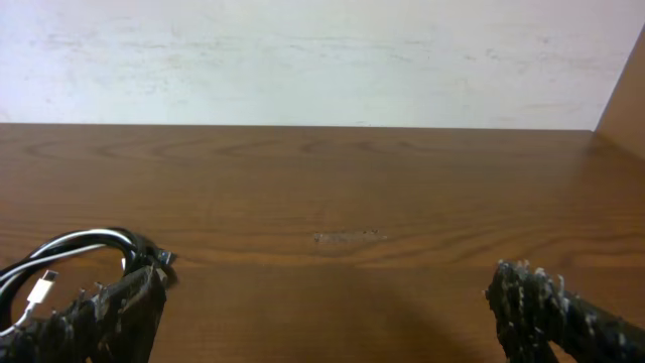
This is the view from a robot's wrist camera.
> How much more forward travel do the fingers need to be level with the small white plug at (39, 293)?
11.4 cm.
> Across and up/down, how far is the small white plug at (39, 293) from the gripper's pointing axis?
21.3 cm to the left / 10.9 cm down.
